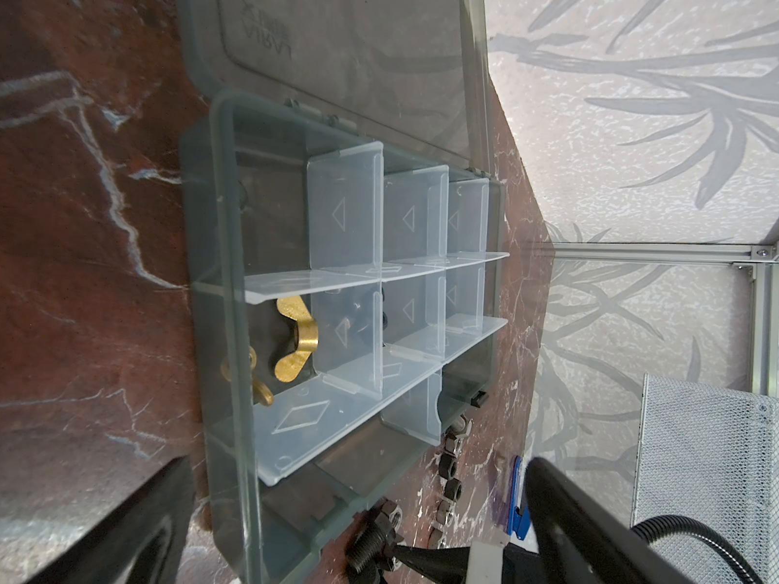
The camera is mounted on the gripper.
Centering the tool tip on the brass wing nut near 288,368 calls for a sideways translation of 4.1 centimeters left.
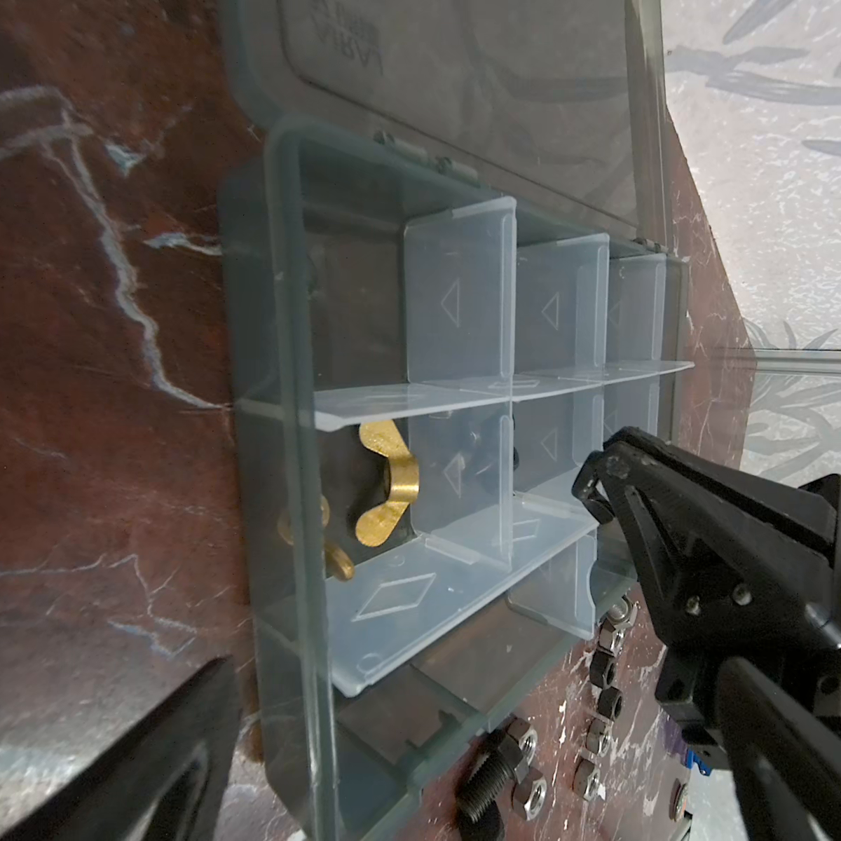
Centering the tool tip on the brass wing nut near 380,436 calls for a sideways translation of 3.7 centimeters left.
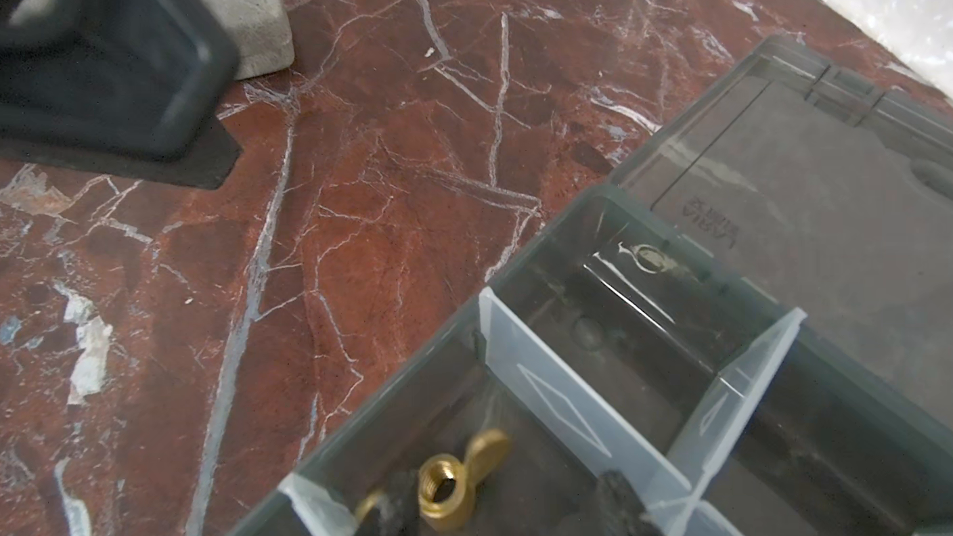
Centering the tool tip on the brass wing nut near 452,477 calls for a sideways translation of 1.4 centimeters left.
